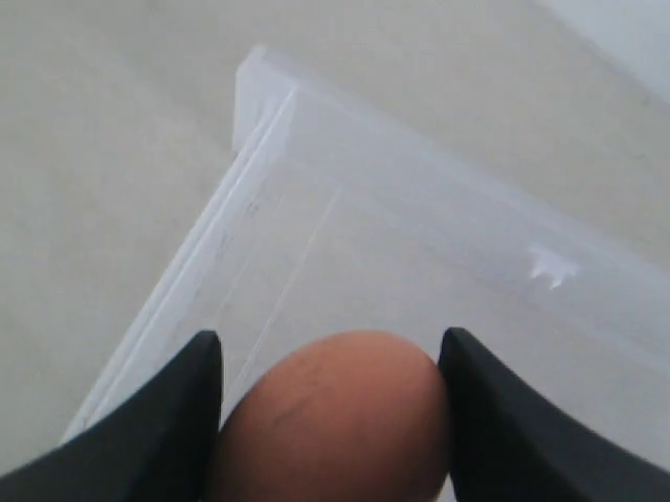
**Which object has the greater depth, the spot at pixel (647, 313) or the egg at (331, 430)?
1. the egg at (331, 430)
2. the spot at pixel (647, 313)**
2.

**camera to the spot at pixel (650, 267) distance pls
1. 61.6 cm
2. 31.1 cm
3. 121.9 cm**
2.

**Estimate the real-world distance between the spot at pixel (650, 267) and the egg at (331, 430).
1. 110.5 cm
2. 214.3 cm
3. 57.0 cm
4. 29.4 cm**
4.

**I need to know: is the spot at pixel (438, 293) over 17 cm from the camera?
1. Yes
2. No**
1.

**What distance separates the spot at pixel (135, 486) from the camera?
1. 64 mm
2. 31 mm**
1.

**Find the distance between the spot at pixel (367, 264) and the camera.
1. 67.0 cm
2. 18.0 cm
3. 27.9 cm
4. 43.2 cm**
3.

